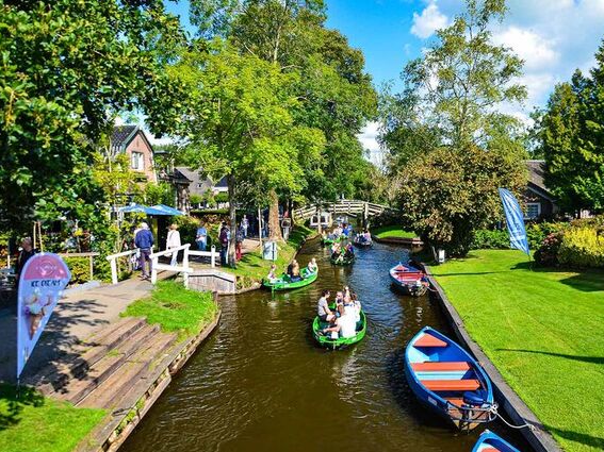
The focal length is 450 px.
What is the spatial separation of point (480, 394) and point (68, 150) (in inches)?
390

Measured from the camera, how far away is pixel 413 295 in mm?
22361

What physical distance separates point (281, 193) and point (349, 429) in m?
27.1

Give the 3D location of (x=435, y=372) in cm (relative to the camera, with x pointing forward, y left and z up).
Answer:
(1200, -361, -398)

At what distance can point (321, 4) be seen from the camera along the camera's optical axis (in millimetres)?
31117

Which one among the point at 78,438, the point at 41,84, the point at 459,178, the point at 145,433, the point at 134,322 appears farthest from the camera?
the point at 459,178

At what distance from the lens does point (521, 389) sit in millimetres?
10678

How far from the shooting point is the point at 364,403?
11.8m

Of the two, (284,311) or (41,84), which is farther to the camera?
(284,311)

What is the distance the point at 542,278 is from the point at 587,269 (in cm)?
243

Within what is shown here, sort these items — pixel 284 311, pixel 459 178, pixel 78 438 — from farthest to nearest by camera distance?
pixel 459 178
pixel 284 311
pixel 78 438

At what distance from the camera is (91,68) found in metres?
7.37

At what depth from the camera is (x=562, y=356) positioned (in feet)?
40.1

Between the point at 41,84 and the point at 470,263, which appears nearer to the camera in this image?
the point at 41,84

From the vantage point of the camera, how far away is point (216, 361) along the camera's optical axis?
14583 mm

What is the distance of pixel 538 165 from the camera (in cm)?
5014

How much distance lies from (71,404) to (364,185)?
67300mm

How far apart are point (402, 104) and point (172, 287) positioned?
31.2 meters

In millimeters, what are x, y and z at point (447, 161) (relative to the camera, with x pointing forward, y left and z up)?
(27083, -8928, 3974)

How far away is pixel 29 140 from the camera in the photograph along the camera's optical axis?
5.90 m

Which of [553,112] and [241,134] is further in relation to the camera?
[553,112]

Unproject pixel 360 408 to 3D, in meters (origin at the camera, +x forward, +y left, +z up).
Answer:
(11.53, -1.52, -4.75)

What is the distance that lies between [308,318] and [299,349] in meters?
3.51
